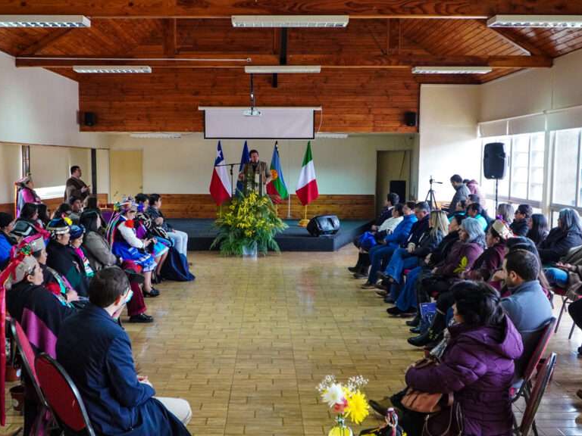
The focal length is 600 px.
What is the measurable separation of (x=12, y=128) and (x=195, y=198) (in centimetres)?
607

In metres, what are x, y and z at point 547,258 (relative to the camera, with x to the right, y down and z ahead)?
(2.64, 0.42, 6.39)

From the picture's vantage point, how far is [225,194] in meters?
12.1

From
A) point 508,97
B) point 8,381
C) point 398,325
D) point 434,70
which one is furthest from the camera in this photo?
point 508,97

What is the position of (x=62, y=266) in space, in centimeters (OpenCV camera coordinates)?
(-187, 40, 486)

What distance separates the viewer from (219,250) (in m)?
11.2

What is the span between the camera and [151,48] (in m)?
12.3

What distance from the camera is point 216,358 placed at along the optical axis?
5056mm

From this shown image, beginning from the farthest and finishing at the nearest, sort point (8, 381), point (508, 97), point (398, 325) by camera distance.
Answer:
point (508, 97) > point (398, 325) > point (8, 381)

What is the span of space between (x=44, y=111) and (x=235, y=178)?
518cm

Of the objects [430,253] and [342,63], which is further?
[342,63]

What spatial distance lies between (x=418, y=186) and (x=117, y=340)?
34.7ft

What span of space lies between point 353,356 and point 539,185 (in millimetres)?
6310

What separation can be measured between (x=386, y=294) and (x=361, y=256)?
1.42 m

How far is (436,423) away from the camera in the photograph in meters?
2.99

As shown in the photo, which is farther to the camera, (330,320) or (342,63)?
(342,63)

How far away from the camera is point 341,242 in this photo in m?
11.8

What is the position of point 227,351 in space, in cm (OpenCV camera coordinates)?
(-55, 117, 526)

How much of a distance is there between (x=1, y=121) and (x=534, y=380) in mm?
7939

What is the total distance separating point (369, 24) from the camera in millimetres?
12138

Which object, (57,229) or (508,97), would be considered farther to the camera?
(508,97)

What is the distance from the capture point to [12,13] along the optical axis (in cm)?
561

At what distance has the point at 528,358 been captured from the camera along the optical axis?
11.2 ft
